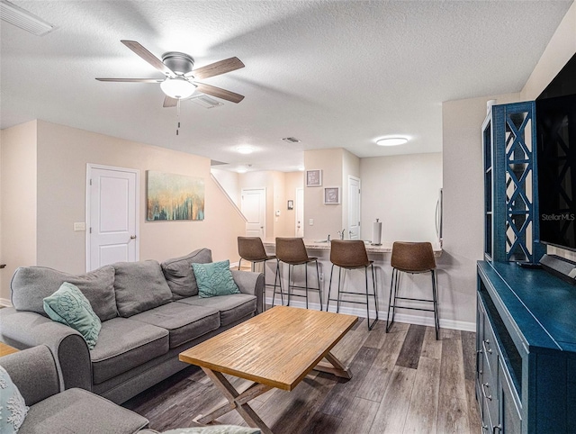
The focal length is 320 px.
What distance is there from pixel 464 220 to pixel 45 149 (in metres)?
5.18

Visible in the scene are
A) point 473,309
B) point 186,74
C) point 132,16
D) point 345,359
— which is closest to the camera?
point 132,16

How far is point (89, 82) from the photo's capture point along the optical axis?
290 centimetres

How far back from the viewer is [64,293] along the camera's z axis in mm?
2084

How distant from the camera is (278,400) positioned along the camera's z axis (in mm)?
2182

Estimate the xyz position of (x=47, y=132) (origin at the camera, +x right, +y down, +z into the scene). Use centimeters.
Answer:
(-314, -110, 414)

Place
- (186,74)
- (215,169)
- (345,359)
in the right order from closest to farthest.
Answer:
(186,74) < (345,359) < (215,169)

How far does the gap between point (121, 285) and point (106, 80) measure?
1.64 metres

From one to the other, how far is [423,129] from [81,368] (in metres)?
4.66

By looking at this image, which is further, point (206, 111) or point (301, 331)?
point (206, 111)

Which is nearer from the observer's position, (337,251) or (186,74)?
(186,74)

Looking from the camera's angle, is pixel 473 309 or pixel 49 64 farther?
pixel 473 309

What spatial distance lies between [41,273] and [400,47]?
3.02 m

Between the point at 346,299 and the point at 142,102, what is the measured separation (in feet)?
11.0

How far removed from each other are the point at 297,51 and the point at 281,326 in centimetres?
206

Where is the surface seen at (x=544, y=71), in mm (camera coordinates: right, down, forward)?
(1910, -1084, 2367)

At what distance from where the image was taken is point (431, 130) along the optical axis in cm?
460

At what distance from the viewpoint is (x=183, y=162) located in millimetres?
6180

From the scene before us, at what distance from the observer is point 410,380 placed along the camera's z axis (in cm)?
246

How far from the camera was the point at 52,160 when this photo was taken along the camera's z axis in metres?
4.20

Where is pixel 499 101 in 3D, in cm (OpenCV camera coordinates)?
(217, -118, 325)

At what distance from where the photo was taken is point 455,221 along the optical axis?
342 cm

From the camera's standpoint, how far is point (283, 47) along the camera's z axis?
7.59ft
